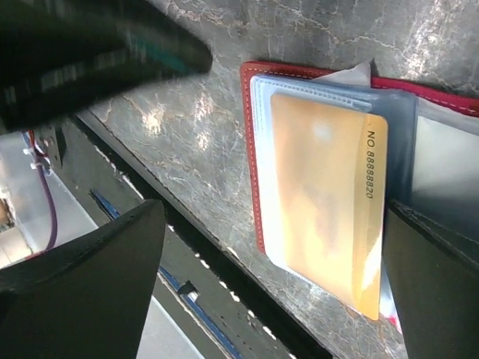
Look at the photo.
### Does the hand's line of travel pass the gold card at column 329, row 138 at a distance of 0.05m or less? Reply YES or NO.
YES.

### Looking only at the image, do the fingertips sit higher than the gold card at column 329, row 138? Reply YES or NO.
NO.

